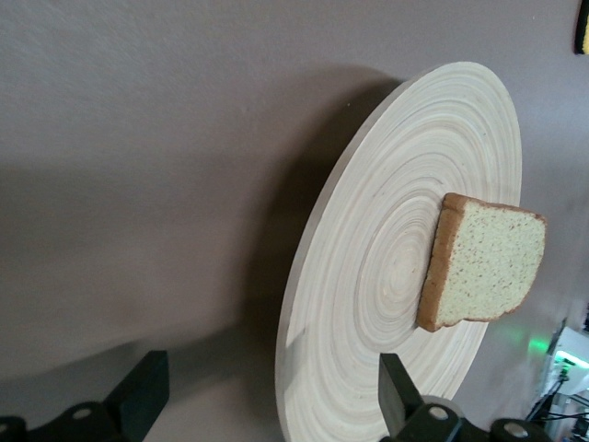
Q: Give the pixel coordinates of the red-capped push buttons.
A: I can't see the red-capped push buttons here.
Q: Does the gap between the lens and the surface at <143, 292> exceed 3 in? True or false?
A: True
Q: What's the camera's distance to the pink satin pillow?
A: I don't see the pink satin pillow anywhere in the frame.
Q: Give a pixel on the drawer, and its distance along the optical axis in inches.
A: I can't see the drawer here.
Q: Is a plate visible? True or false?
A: True
